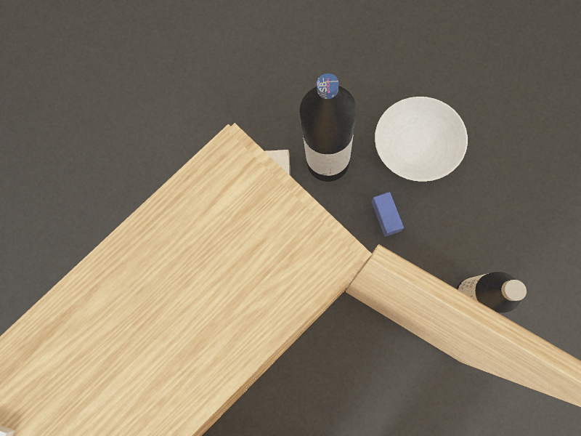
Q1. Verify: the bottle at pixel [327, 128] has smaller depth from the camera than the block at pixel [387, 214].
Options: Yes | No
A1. Yes

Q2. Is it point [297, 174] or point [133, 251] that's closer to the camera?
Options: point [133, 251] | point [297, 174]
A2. point [133, 251]

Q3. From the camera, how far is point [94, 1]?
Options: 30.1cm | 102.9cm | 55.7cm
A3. 102.9cm

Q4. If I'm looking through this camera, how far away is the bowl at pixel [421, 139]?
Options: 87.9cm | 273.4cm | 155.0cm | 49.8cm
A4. 87.9cm

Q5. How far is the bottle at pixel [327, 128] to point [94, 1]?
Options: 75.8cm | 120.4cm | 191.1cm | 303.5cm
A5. 75.8cm

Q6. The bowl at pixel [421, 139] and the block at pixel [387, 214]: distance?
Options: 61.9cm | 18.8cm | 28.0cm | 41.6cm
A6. 18.8cm

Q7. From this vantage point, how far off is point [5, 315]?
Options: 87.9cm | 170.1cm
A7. 87.9cm

